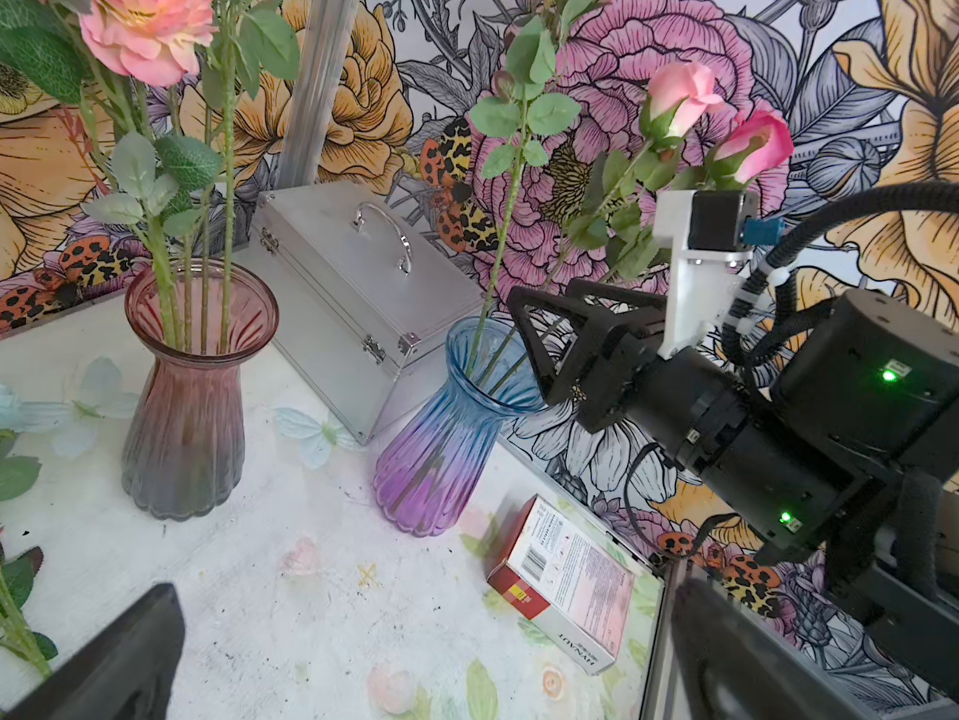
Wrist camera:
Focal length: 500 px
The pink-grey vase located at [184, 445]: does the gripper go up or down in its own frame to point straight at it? down
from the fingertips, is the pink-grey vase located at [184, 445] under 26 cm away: no
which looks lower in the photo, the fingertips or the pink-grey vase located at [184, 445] the fingertips
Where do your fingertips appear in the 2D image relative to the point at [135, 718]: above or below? above
